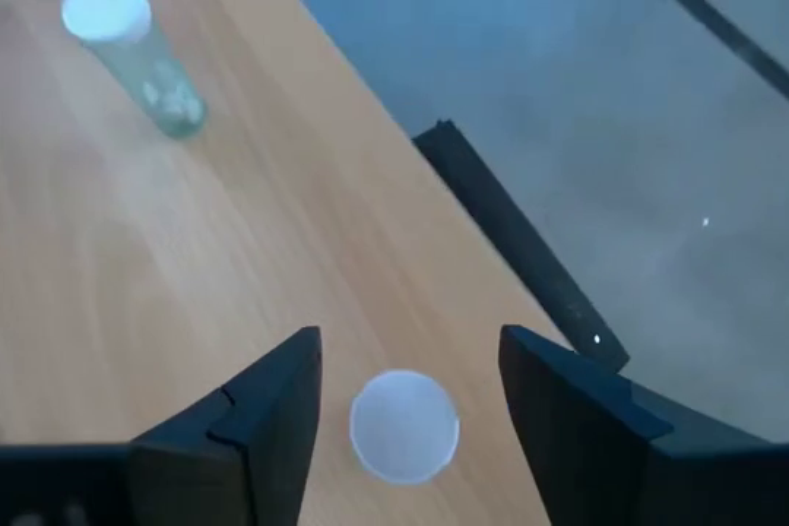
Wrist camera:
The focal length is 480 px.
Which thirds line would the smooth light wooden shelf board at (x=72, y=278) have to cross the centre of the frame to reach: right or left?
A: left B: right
B
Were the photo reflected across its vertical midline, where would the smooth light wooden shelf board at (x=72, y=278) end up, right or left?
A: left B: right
B
